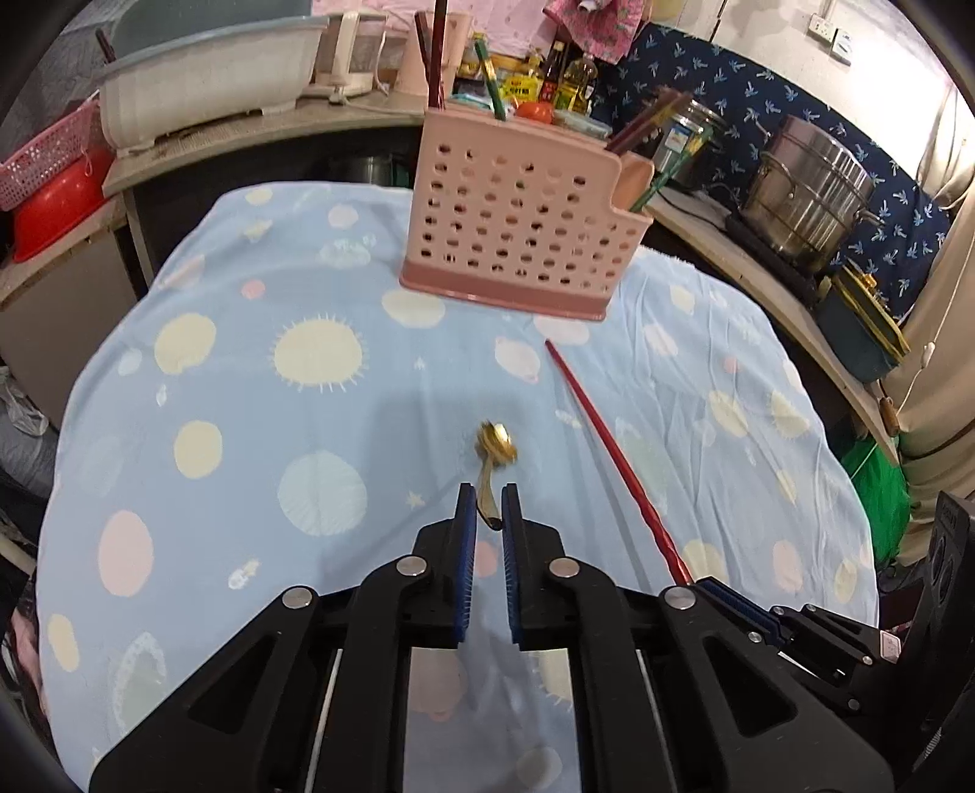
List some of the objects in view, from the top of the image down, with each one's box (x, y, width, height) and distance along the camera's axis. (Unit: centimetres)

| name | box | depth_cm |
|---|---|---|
| red chopstick | [606, 89, 86, 67] | 18.0 |
| pink plastic basket | [400, 109, 253, 211] | 24.3 |

